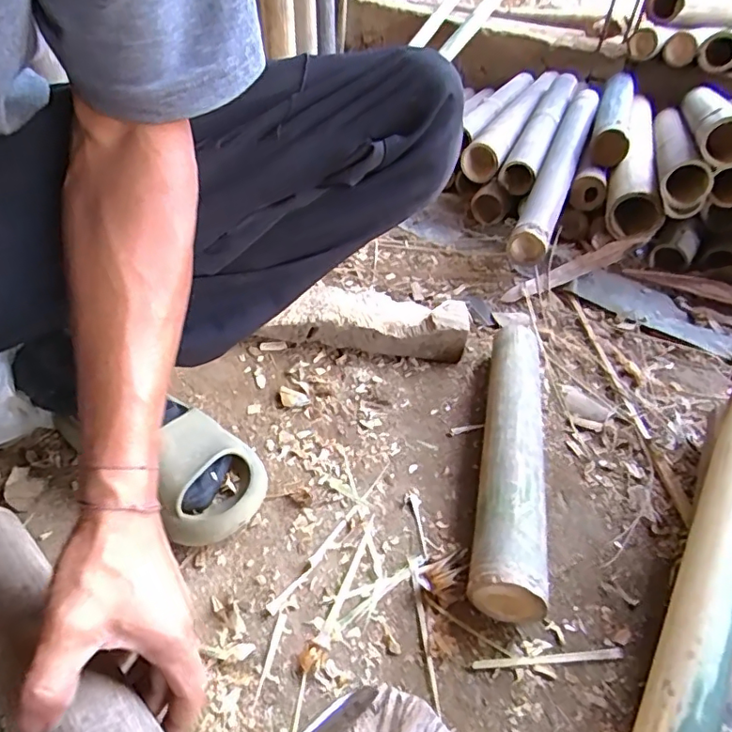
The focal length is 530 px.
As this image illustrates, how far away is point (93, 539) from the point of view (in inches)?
11.28

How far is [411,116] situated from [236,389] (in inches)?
13.91

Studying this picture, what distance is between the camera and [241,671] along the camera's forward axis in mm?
376

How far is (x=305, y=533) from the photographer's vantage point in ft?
1.511

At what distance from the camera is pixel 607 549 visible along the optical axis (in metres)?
0.476

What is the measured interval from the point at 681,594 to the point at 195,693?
0.304 meters

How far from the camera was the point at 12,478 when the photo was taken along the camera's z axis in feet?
1.552

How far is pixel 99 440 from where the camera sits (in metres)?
0.301

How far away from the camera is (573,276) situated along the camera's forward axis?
0.783 m

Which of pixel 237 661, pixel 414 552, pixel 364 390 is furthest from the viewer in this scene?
pixel 364 390

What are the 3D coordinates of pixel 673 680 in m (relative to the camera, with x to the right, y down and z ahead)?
(0.175, 0.179, 0.299)

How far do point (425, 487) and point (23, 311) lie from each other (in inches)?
14.58

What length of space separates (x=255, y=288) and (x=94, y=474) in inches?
8.34

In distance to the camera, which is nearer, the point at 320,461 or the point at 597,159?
the point at 320,461

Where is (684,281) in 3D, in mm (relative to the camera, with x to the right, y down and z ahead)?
(479, -127, 789)

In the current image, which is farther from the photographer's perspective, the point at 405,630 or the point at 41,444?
the point at 41,444

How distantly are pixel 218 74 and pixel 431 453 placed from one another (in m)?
0.387

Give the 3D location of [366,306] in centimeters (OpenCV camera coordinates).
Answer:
(0.0, -7.5, 67.4)

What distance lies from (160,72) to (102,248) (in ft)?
0.334

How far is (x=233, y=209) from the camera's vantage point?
411 millimetres

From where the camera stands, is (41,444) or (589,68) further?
(589,68)

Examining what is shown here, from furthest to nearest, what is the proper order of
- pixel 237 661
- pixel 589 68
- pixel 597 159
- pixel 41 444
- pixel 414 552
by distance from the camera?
pixel 589 68 > pixel 597 159 > pixel 41 444 > pixel 414 552 > pixel 237 661

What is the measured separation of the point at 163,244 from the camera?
1.043 feet
